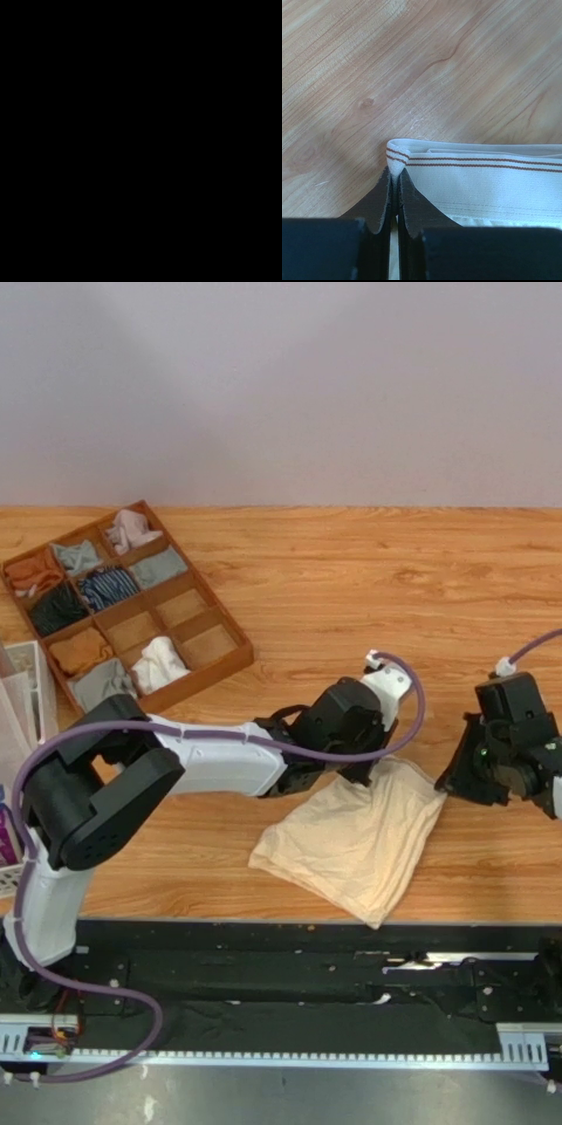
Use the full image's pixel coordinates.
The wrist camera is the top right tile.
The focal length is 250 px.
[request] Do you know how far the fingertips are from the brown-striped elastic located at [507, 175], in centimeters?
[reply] Around 6.2 centimeters
